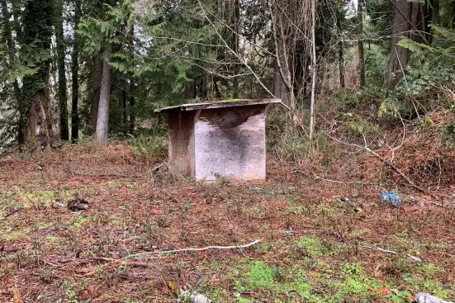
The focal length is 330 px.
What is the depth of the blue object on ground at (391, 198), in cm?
456.6
